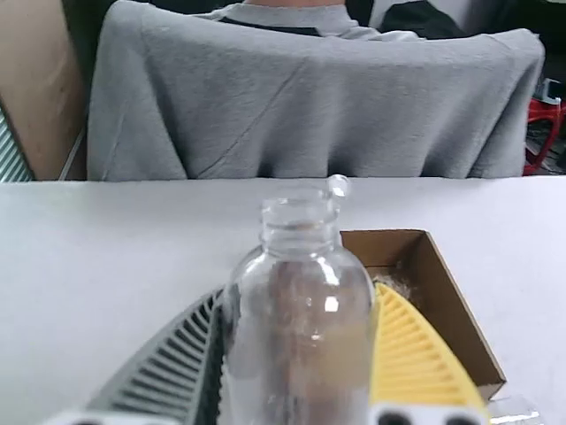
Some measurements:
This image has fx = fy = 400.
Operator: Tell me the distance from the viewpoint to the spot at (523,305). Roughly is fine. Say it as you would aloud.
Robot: Forty centimetres.
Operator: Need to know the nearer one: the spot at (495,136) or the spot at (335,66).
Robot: The spot at (335,66).
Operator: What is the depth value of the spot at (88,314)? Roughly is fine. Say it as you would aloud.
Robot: Thirty-five centimetres.
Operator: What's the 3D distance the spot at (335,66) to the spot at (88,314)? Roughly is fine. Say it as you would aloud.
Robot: Thirty-two centimetres.
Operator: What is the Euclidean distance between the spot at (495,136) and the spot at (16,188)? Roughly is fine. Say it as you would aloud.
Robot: Fifty-six centimetres.
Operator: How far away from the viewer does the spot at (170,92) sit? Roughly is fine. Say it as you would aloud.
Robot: Forty-one centimetres.
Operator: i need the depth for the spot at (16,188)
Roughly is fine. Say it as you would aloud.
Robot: Forty-four centimetres.
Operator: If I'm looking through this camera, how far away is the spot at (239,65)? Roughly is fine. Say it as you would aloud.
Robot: Thirty-nine centimetres.
